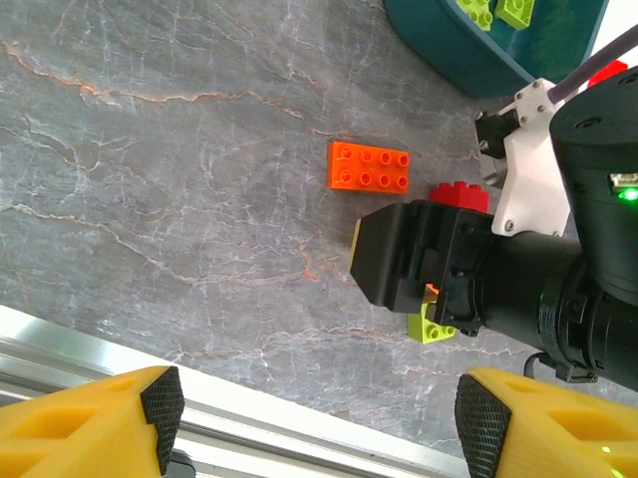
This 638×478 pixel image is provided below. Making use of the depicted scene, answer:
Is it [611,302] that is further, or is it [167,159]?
[167,159]

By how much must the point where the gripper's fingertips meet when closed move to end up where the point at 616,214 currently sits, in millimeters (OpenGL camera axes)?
(86, 42, -19)

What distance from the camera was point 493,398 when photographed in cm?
7.6

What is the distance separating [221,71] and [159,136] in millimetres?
57

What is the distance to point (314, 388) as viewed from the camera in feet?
0.924

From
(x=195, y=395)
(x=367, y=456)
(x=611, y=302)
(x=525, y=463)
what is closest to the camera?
(x=525, y=463)

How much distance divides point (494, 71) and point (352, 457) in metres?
0.303

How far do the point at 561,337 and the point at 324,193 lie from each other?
166 mm

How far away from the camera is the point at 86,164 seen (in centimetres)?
21.3

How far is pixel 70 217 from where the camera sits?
21.1 cm

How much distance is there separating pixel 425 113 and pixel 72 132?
24.4cm

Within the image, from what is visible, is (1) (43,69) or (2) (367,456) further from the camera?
(2) (367,456)

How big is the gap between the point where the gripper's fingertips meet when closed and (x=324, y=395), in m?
0.208

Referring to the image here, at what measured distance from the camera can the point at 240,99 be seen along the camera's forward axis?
0.247m

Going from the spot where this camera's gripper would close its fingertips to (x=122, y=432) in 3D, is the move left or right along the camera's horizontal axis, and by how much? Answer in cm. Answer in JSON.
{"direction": "left", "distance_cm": 3.4}

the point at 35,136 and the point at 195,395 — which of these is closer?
the point at 35,136

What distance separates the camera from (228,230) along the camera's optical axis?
0.815 ft

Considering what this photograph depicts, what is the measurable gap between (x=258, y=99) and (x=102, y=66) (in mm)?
89

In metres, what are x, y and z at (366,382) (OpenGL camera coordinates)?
(0.040, -0.110, -0.300)

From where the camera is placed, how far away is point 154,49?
224mm

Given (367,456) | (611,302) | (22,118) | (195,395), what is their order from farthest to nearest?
(367,456) > (195,395) > (22,118) > (611,302)

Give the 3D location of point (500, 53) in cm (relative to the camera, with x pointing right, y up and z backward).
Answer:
(12.1, 12.1, -25.1)

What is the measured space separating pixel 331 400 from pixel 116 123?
0.762 feet

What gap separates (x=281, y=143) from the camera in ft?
0.854

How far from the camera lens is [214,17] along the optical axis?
237 millimetres

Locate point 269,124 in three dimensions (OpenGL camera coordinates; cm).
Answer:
(-2.9, 7.5, -25.6)

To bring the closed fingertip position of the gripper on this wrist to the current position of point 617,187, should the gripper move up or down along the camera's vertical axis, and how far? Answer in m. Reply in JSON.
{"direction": "up", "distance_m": 0.049}
